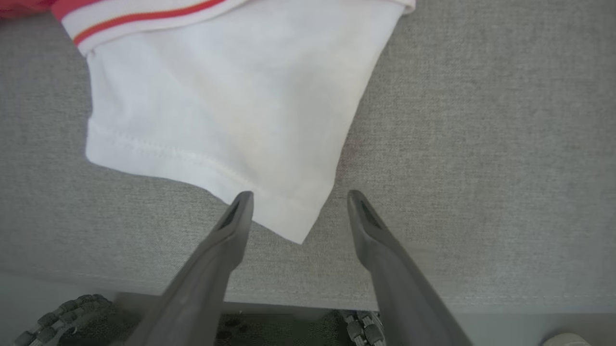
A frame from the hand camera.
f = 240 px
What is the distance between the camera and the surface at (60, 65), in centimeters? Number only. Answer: 11.5
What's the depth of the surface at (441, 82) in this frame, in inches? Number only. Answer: 4.0
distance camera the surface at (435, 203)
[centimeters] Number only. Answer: 11.2
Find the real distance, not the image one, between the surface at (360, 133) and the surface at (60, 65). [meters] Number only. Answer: 0.157
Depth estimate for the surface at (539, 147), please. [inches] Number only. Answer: 4.1
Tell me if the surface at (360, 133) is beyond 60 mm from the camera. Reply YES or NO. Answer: YES.
